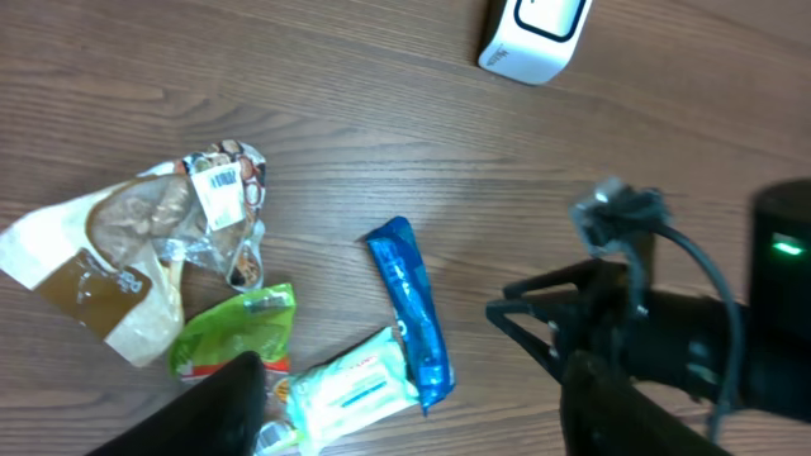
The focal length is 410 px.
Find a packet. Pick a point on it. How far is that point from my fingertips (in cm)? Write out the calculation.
Where the fingertips would meet: at (403, 374), depth ≈ 9.5 cm
Packet: at (356, 390), depth ≈ 40.4 cm
Forward = object depth − fingertip depth = 40.4 − 9.5 = 30.9 cm
Right of the fingertips ≈ -4.9 cm
Down from the fingertips ≈ 12.5 cm
Straight-line distance = √(forward² + right² + down²) = √(30.9² + (-4.9)² + 12.5²) = 33.7 cm
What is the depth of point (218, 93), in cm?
40.0
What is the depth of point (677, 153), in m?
0.55
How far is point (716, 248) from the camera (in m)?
0.57
